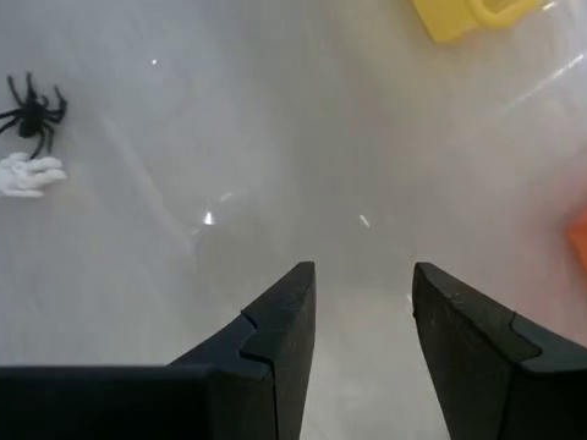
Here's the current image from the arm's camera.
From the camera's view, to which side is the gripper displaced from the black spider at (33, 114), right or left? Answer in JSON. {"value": "right"}
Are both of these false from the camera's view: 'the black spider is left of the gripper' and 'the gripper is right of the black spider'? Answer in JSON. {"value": "no"}
